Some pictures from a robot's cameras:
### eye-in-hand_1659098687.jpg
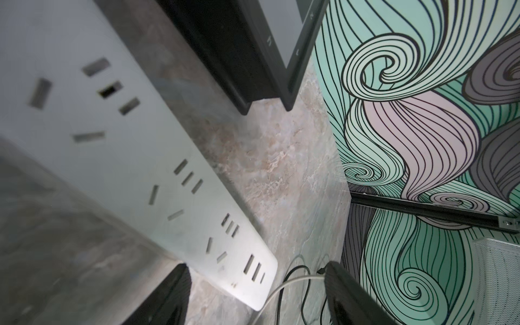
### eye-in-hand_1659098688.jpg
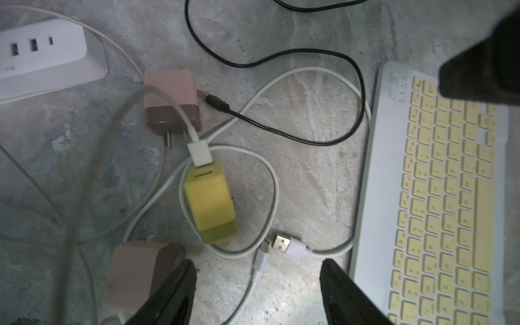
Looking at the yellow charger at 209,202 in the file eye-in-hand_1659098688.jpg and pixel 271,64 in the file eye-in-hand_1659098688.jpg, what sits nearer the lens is the yellow charger at 209,202 in the file eye-in-hand_1659098688.jpg.
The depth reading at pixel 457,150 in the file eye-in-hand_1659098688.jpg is 185 millimeters.
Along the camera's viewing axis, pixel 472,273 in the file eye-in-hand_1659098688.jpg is 167 millimeters out.
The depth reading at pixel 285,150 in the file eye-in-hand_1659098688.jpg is 177 millimeters.
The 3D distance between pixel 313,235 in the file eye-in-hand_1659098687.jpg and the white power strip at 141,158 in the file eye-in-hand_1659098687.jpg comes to 321 millimeters.
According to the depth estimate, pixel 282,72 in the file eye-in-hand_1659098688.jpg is 190 millimeters from the camera.
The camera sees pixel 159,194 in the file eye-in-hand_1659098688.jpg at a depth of 163 millimeters.
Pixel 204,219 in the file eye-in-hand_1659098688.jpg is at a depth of 132 millimeters.
